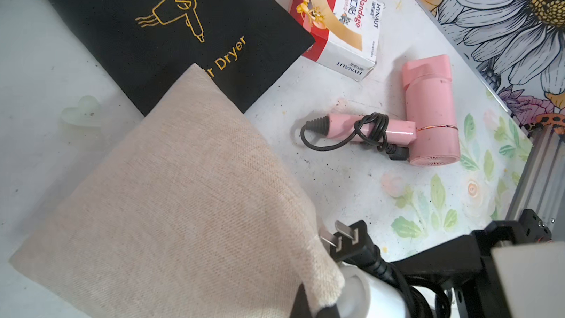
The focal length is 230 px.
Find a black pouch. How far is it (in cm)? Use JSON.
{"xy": [155, 17], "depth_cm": 27.7}
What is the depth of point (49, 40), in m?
0.24
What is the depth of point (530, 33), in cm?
44.8
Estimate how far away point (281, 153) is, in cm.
30.6
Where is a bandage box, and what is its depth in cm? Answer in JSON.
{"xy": [336, 12], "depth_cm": 32.6}
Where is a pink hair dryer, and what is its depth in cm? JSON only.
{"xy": [429, 131], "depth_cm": 32.6}
